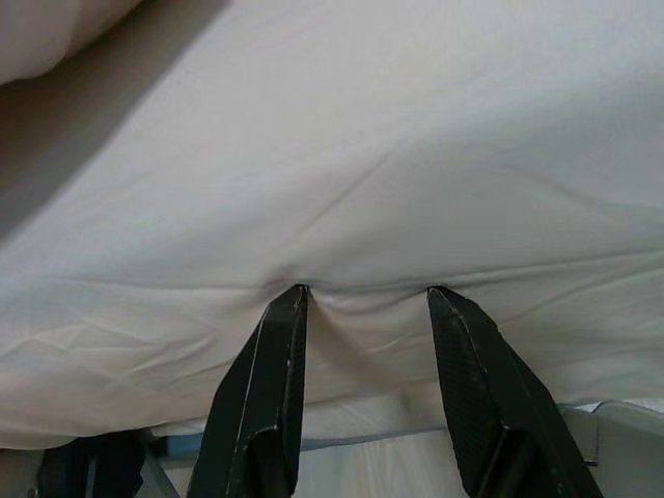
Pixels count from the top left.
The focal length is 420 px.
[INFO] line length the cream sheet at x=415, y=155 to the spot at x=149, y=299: 8cm
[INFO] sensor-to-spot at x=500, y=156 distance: 8cm
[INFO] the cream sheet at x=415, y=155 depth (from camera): 8cm
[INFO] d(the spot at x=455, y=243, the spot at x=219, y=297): 6cm
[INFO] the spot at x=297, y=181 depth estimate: 9cm
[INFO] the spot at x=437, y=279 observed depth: 10cm
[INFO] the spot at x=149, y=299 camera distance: 11cm
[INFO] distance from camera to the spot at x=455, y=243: 9cm
